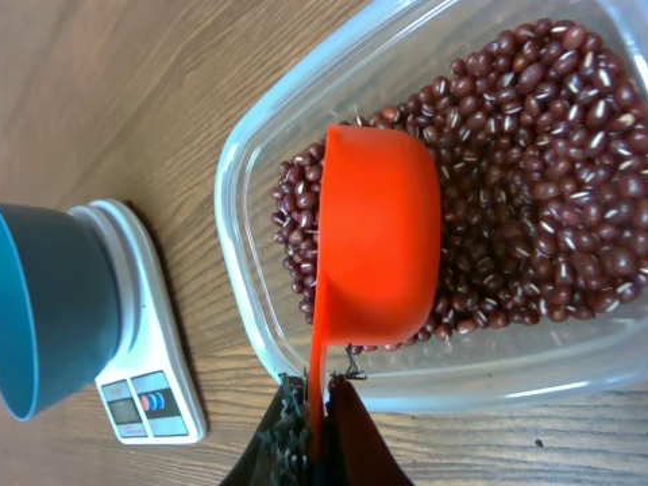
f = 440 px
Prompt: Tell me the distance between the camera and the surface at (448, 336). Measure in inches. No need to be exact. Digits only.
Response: 6

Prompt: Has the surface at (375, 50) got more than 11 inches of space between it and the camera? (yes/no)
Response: no

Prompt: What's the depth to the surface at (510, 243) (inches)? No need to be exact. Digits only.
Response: 5

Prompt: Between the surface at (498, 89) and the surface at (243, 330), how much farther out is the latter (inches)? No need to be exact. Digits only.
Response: 6

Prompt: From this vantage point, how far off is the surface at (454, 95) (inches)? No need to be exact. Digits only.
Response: 6

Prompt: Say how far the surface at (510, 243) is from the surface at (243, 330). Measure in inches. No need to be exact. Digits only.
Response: 8

